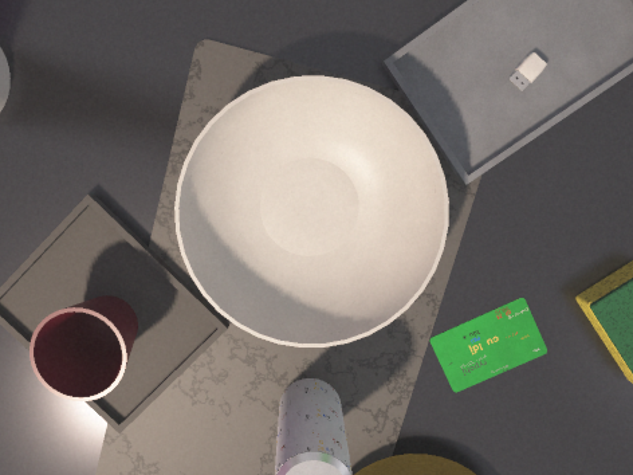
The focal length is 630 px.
- Need depth of the can seen at (311, 434) from the camera. Measure in inches.
- 17.1 in
- What is the depth value of pixel (20, 373)? Measure in inches.
- 21.0 in
- Range to the cup seen at (85, 348)? Measure in inches.
- 20.2 in
